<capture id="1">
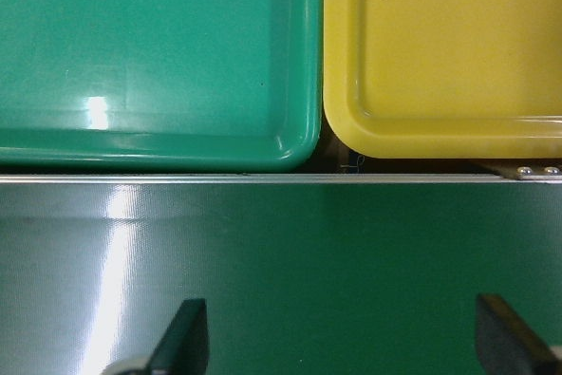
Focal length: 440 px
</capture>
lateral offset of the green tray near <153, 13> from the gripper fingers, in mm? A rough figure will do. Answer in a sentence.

Measured sideways from the fingers, the position of the green tray near <153, 13> is 110 mm to the left.

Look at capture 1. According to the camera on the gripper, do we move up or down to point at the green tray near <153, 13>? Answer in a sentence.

For the fingers to point right at the green tray near <153, 13>, the wrist-cam view says move up.

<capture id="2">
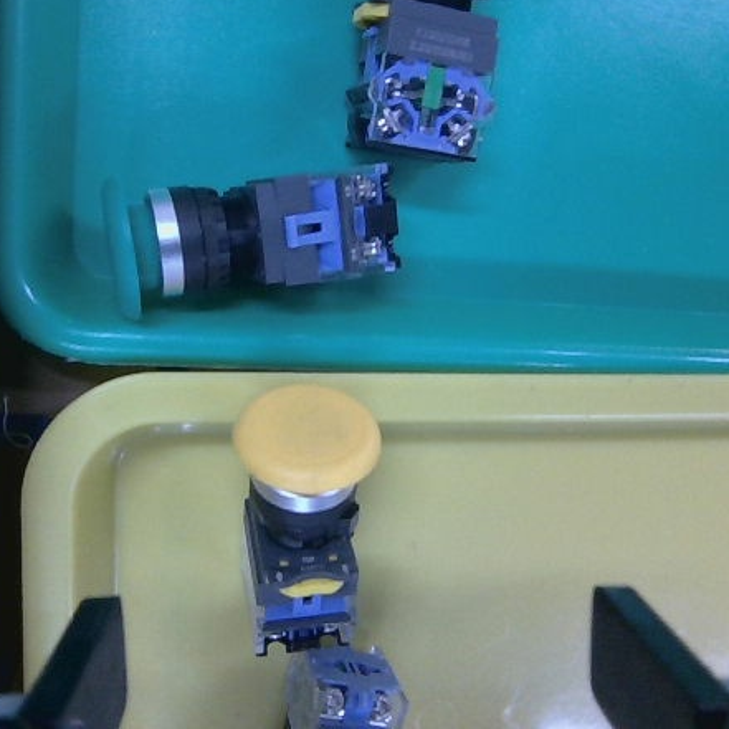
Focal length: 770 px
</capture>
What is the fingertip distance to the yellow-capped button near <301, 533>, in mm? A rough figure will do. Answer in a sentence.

The yellow-capped button near <301, 533> lies roughly 46 mm from the fingertips.

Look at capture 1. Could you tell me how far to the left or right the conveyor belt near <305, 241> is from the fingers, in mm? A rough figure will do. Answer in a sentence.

The left/right gap between the gripper fingers and the conveyor belt near <305, 241> measures 12 mm to the left.

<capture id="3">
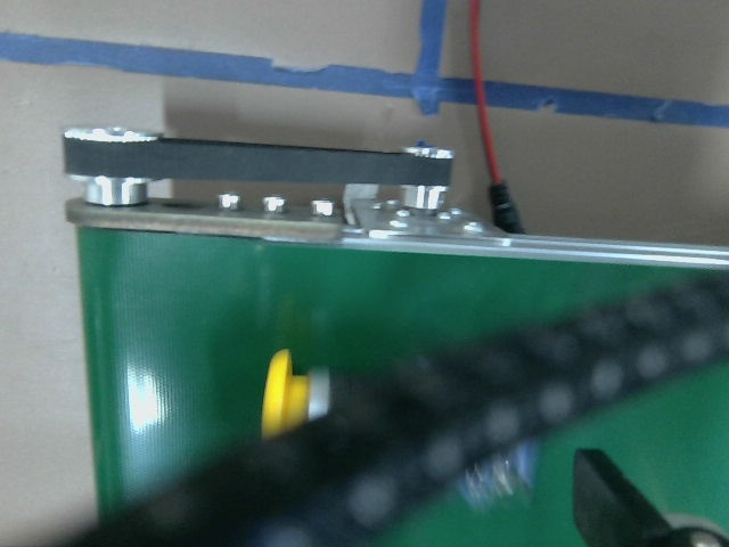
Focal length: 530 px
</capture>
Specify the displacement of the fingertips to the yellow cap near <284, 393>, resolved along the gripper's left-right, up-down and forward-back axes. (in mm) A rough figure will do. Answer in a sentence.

To touch the yellow cap near <284, 393>, the robot must shift its gripper 37 mm to the left, 22 mm up and 2 mm forward.

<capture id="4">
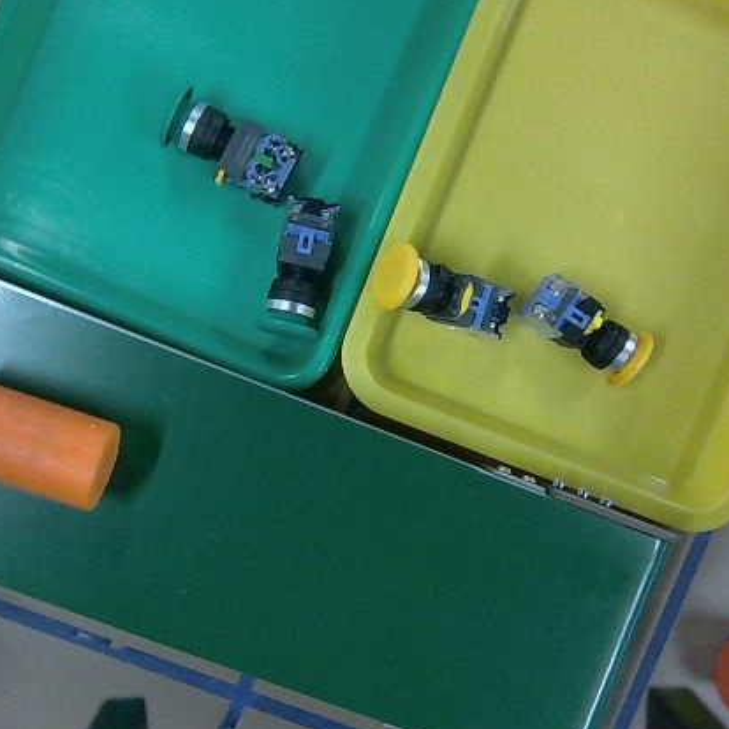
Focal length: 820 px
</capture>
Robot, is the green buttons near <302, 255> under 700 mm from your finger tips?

Yes

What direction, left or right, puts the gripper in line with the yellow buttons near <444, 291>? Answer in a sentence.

For alignment with the yellow buttons near <444, 291>, the direction of travel is right.

